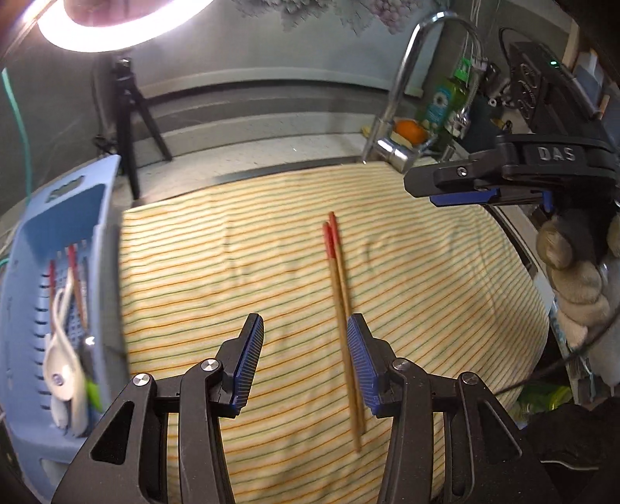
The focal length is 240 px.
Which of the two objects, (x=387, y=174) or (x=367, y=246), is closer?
(x=367, y=246)

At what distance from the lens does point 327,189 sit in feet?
0.950

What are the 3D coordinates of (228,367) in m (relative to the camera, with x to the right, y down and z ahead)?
(-0.028, 0.039, 0.076)

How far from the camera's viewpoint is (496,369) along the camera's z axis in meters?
0.177

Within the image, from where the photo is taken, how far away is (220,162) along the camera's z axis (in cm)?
35.2

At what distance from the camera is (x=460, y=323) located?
8.02 inches

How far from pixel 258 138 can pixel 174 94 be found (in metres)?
0.190

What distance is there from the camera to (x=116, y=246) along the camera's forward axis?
191 mm

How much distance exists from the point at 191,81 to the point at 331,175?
0.310 metres

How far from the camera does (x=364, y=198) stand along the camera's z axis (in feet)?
0.941

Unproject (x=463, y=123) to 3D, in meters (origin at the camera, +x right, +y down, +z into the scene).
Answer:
(0.306, -0.260, 0.332)

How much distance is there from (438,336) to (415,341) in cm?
2.7

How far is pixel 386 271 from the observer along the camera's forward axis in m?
0.231

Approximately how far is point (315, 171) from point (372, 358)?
0.272 meters

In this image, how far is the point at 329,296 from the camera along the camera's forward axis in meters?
0.208

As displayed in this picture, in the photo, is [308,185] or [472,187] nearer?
[472,187]

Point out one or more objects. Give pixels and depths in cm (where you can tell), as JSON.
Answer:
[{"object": "striped cloth", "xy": [232, 271], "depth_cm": 20.6}, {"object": "blue basket", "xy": [30, 248]}, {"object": "tripod", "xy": [127, 116], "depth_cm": 20.4}]

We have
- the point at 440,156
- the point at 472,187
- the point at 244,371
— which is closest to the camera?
the point at 244,371
